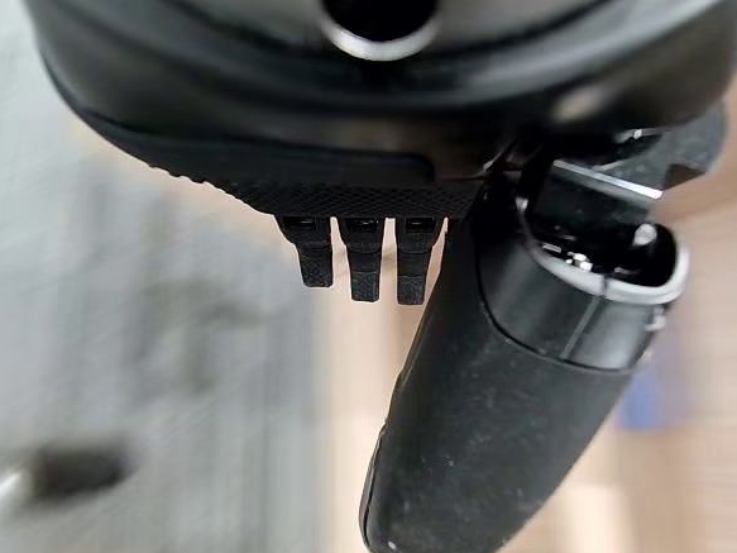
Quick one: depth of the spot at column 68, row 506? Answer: approx. 489 millimeters
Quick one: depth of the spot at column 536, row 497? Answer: approx. 77 millimeters
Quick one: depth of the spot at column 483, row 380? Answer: approx. 67 millimeters
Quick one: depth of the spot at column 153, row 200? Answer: approx. 633 millimeters
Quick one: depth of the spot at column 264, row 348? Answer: approx. 668 millimeters
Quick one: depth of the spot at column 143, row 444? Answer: approx. 545 millimeters
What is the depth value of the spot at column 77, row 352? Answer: approx. 535 millimeters
